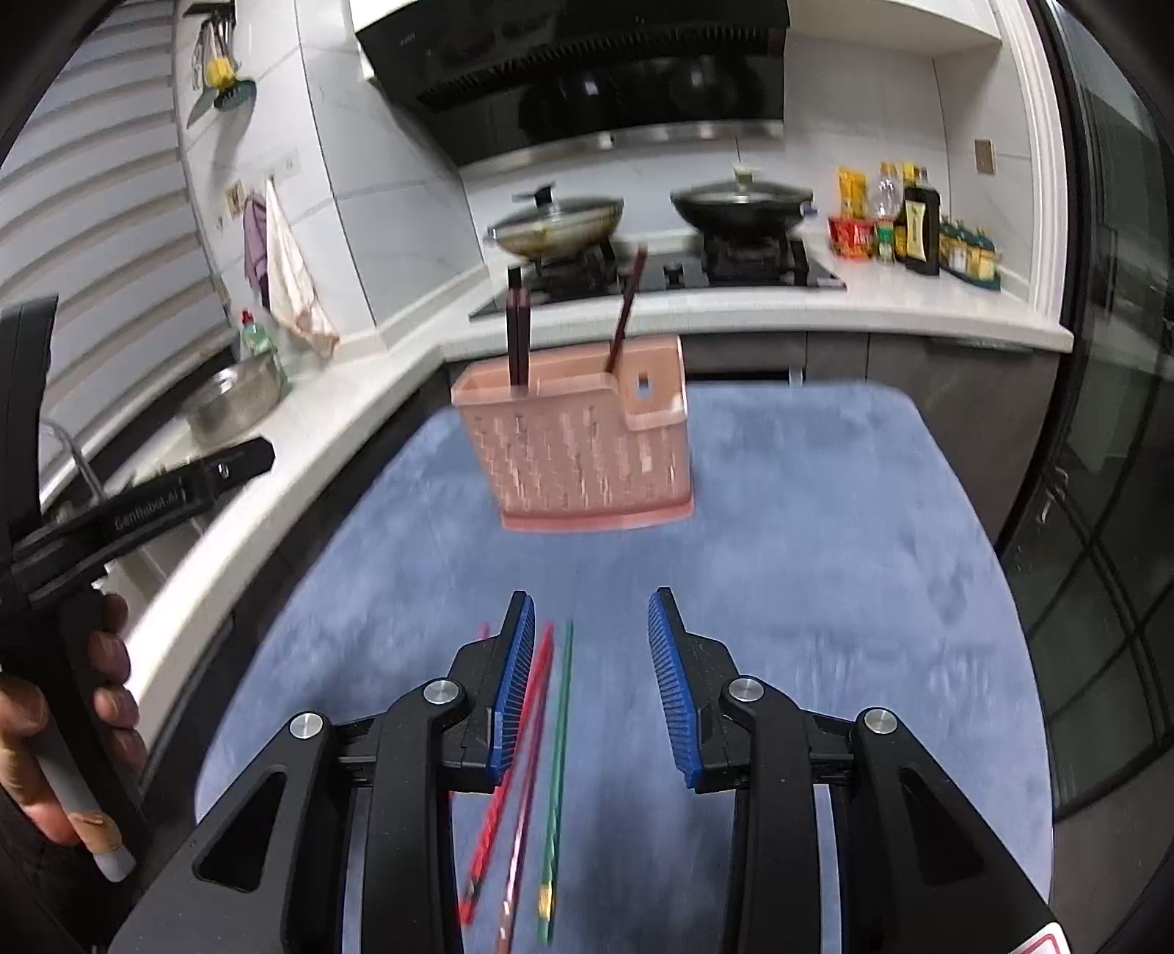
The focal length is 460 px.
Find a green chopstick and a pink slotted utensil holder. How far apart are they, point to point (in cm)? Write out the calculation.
Green chopstick: at (559, 734), depth ≈ 27.2 cm
Pink slotted utensil holder: at (587, 456), depth ≈ 37.0 cm
Gap in the image plane ≈ 19.1 cm
Depth gap = 37.0 - 27.2 = 9.8 cm
Total distance = √(gap in the image plane² + depth gap²) = √(19.1² + 9.8²) = 21.5 cm
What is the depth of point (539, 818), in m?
0.228
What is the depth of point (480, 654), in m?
0.092
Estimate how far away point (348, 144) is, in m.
0.635
